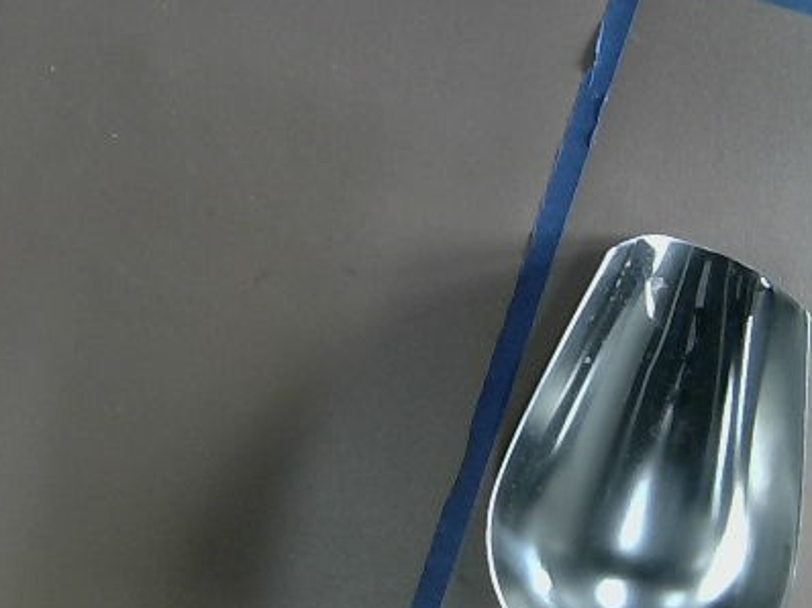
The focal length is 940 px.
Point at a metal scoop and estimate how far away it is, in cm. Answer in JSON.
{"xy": [651, 482], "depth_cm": 30.8}
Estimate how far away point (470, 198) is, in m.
0.330
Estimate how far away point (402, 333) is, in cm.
33.3
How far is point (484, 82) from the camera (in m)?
0.328
